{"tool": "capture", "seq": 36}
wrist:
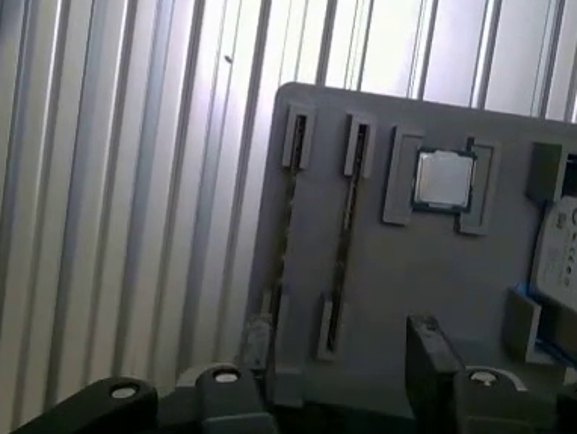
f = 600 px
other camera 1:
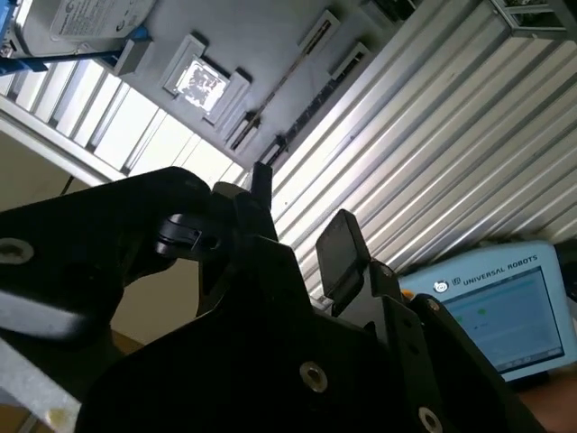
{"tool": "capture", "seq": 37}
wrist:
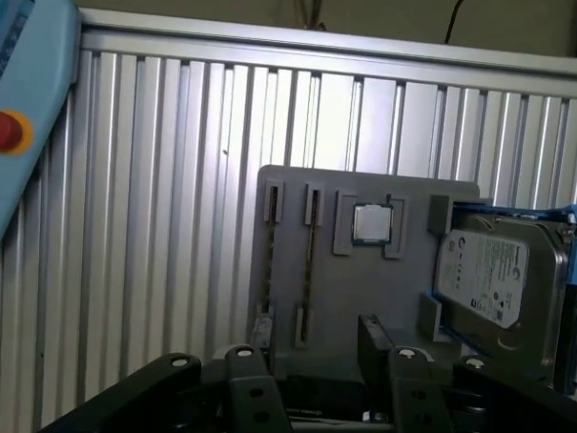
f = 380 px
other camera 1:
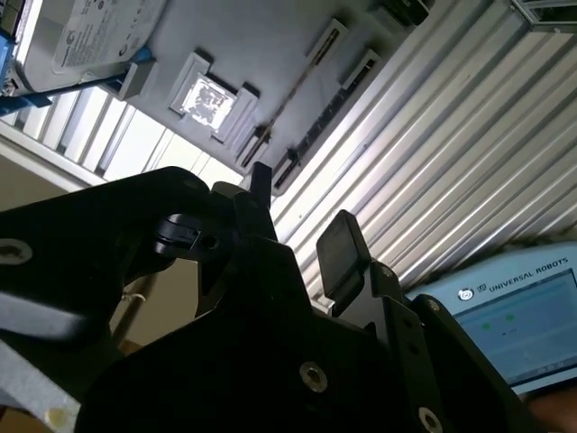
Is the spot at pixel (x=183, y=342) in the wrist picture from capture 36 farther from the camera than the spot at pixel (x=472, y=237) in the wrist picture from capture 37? yes
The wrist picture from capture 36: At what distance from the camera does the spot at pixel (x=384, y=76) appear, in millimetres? roughly 360 mm
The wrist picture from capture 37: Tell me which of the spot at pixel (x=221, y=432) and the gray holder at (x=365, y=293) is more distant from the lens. the gray holder at (x=365, y=293)
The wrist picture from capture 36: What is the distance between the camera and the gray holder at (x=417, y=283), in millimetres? roughly 373 mm
